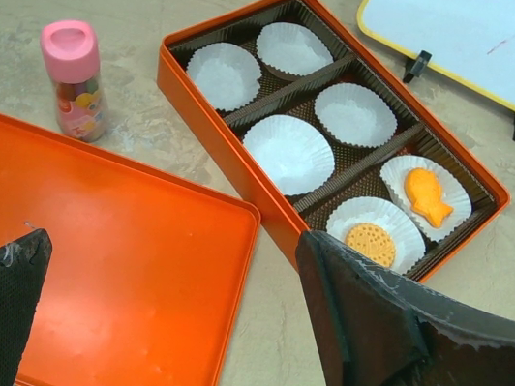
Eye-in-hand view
### Approaching the pink-capped bottle at (69, 44) to sweep it apart from the white paper cup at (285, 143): come at it from the left or right, in camera terms?
right

### If the image is revealed gradually from the bottom up, which of the orange cookie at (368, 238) or the pink-capped bottle at (69, 44) appears last?
the pink-capped bottle

### Does the orange box at (422, 138) come after or before the image centre in a right-to-left scan?
before

### If columns are counted from the image's right edge, is the white paper cup's column number minus the pink-capped bottle at (69, 44)'s positive or negative?
negative

